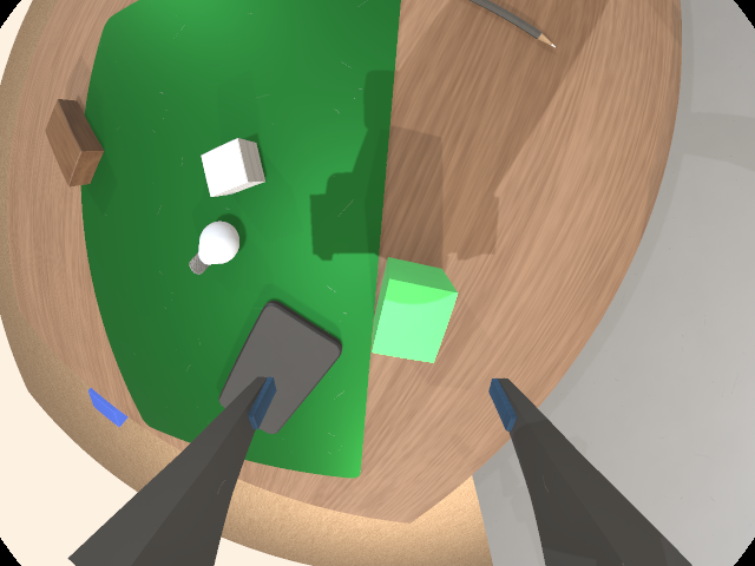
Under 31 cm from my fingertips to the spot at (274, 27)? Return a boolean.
True
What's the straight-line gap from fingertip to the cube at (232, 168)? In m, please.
0.151
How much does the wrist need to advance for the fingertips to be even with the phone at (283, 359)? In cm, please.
10.4
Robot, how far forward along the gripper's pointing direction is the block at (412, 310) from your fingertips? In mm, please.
66
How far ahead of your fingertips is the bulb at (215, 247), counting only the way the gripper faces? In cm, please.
8.1
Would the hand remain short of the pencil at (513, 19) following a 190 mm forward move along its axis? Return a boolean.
False
